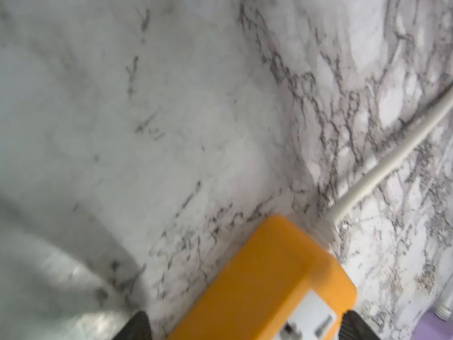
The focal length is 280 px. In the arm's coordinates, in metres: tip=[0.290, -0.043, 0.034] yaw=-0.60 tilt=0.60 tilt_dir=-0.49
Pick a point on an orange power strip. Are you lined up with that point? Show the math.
Orange power strip: pixel (255, 301)
Spot straight below the gripper: (210, 284)
Gap right in the image: about 0.009 m
Gap up in the image: about 0.000 m
Image right, in the arm's axes = (cos(yaw), sin(yaw)) = (cos(-0.60), sin(-0.60)) = (0.825, -0.565)
Image up, in the arm's axes = (-sin(yaw), cos(yaw)) = (0.565, 0.825)
Move = gap right * image right + gap up * image up = 0.009 * (0.825, -0.565) + 0.000 * (0.565, 0.825) = (0.007, -0.005) m
Goal = tip + move = (0.290, -0.043) + (0.007, -0.005) = (0.297, -0.048) m
Length of the move = sqrt(0.007^2 + (-0.005)^2) = 0.009 m
Lined up (within 0.02 m)? 0.009 < 0.02, so yes
